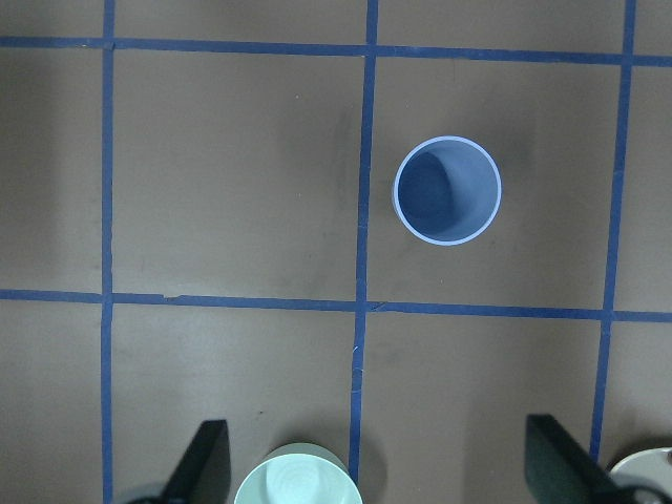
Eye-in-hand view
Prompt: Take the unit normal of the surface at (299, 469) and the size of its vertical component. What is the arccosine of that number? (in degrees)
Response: 4°

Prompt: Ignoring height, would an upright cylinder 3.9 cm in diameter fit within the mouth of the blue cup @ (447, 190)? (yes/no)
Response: Yes

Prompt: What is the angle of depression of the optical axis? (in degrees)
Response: 84°

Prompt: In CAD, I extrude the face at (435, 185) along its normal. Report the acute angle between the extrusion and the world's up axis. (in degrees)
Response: 8°

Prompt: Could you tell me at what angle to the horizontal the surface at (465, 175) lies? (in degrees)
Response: 84°

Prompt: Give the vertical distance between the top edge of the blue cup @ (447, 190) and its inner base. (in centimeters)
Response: 10.1 cm

